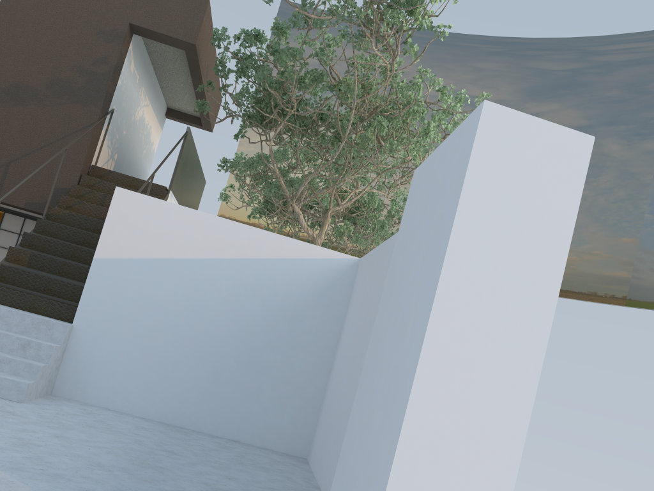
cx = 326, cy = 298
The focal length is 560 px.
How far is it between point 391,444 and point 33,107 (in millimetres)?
7948

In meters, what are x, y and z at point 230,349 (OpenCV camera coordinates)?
(-1.03, 0.54, 6.00)

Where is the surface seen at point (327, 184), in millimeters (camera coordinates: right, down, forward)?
(16, -1900, 9371)

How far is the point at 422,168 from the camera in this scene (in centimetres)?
301

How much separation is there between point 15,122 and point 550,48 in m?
17.6

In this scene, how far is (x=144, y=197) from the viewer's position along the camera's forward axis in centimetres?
598

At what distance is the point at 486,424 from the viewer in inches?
84.7

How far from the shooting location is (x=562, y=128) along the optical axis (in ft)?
7.46

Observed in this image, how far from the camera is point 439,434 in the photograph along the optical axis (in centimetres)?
212

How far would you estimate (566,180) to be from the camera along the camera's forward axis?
2.26m

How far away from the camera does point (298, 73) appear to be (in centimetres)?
755

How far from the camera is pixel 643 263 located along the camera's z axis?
53.3 feet

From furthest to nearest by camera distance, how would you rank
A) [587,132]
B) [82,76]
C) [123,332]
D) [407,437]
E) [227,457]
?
1. [587,132]
2. [82,76]
3. [123,332]
4. [227,457]
5. [407,437]

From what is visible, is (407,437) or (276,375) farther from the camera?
(276,375)

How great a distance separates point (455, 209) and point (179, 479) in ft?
9.33

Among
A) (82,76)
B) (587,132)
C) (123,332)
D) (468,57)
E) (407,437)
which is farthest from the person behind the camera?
(468,57)

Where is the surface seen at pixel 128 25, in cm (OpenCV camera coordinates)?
(-289, -396, 820)

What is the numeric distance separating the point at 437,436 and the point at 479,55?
20.8 metres

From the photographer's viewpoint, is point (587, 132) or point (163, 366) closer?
point (163, 366)

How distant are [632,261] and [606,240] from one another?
1.01m

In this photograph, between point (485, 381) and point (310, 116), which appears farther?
point (310, 116)

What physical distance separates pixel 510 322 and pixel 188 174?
840 cm

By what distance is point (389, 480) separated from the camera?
82.2 inches
